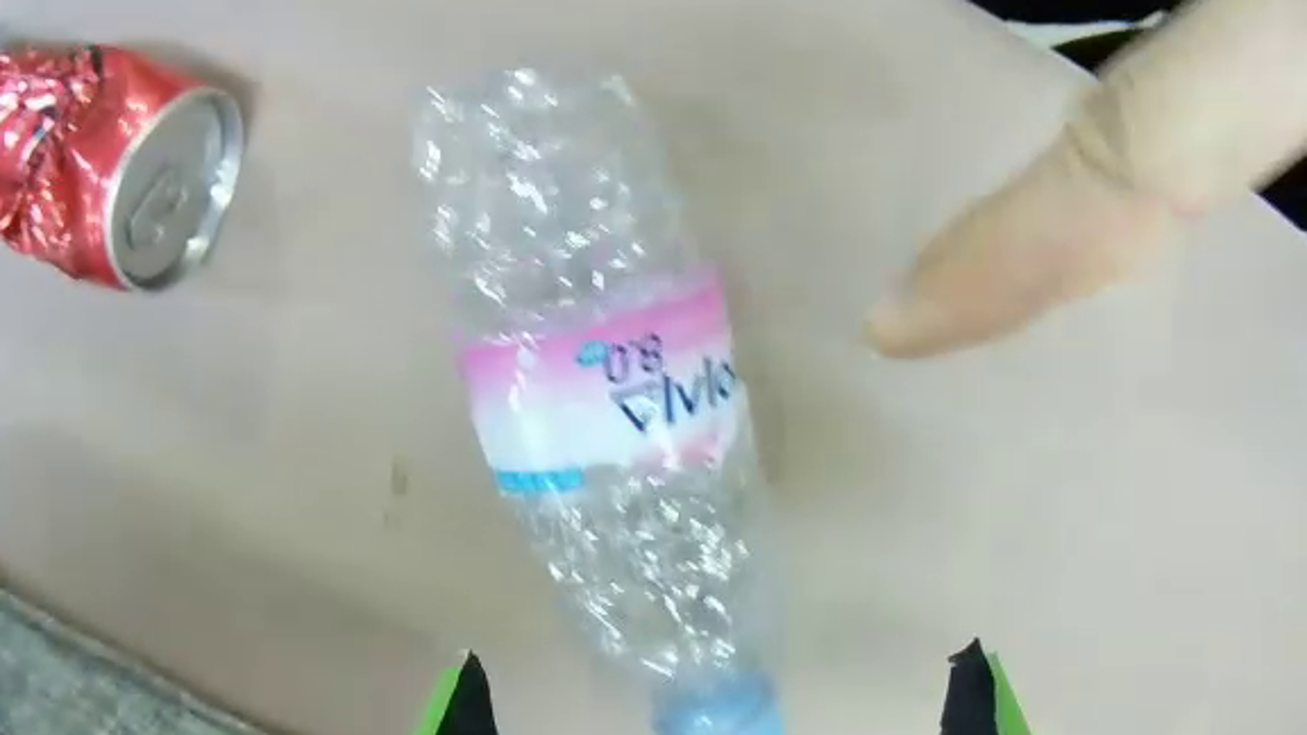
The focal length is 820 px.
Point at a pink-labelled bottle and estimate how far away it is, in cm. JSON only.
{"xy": [606, 475], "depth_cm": 16.1}
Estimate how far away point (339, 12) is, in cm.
17.2
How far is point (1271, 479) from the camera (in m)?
0.212
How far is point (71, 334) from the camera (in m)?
0.195
